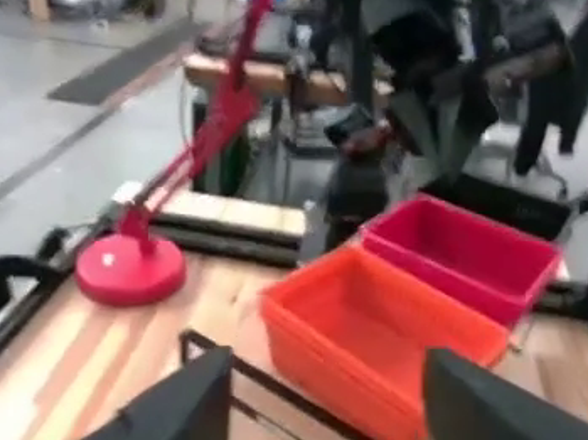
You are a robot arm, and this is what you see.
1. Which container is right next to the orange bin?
A pinkish-red bin is right next to the orange bin.
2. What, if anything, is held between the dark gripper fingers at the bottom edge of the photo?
Nothing appears to be held between the gripper fingers.
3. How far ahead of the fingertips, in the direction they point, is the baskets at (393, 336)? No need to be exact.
~13 in.
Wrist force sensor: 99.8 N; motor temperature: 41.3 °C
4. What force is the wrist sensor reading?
99.8 N
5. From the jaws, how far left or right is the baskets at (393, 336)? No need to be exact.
3 in to the right.
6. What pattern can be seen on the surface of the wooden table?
The table has light and darker brown wood-grain strips.
